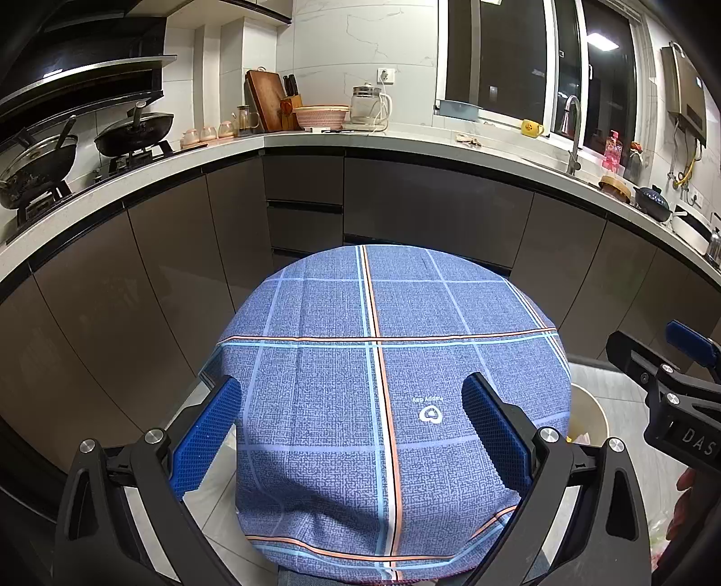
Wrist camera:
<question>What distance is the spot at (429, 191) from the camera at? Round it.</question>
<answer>87 cm</answer>
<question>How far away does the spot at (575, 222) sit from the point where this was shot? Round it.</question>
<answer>72 cm</answer>
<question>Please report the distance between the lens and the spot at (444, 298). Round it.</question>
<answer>48 cm</answer>
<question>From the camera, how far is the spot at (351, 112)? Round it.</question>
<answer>113 cm</answer>
